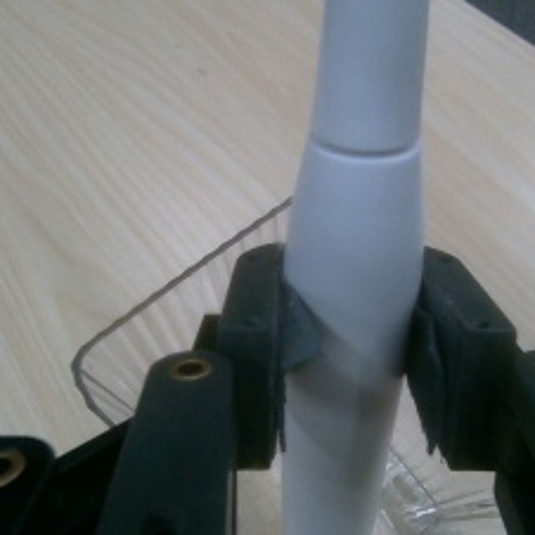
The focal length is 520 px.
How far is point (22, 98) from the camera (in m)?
0.333
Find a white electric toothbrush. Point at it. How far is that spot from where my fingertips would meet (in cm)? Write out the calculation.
Where the fingertips would meet: at (335, 290), depth ~ 11.2 cm
White electric toothbrush: at (356, 240), depth ~ 8.1 cm
Forward = object depth - fingertip depth = 8.1 - 11.2 = -3.1 cm
Right of the fingertips ~ 0.1 cm
Down from the fingertips ~ -1.0 cm
Distance = sqrt(forward**2 + right**2 + down**2) = sqrt((-3.1)**2 + 0.1**2 + (-1.0)**2) = 3.3 cm
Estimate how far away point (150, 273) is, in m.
0.271
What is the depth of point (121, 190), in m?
0.298
